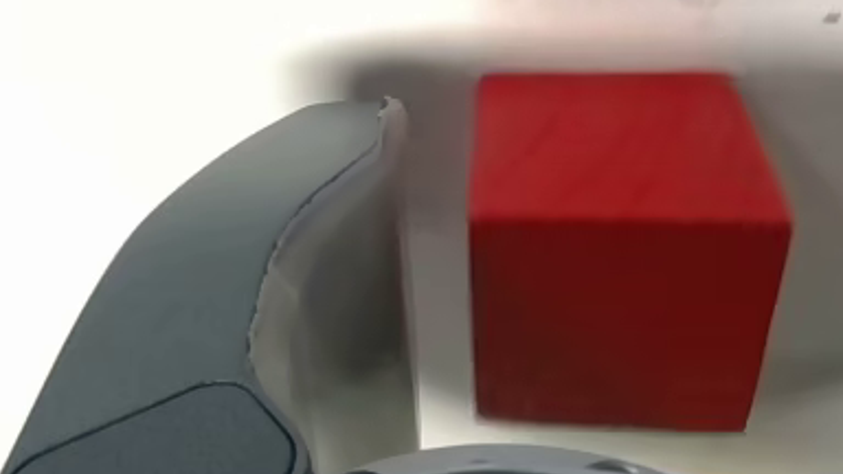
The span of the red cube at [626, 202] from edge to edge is 4 centimeters.
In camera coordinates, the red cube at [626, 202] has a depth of 11 centimeters.
